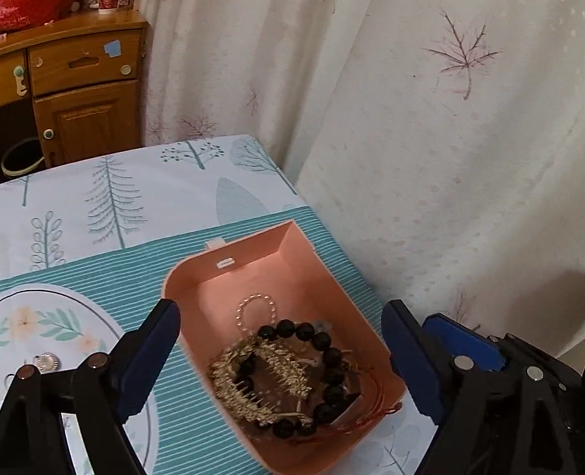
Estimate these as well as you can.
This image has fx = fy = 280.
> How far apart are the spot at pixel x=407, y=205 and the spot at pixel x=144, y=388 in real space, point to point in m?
0.234 m or so.
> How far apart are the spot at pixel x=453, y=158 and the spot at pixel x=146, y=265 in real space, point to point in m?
0.271 m or so.
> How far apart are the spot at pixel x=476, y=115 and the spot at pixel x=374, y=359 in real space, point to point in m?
0.204 m or so.
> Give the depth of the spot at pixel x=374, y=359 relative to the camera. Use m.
It's 0.210 m away.
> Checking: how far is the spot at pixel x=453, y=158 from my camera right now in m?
0.186 m or so.
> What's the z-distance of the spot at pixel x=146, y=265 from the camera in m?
Looks like 0.226 m.
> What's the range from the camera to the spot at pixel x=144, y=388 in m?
Close to 0.072 m.
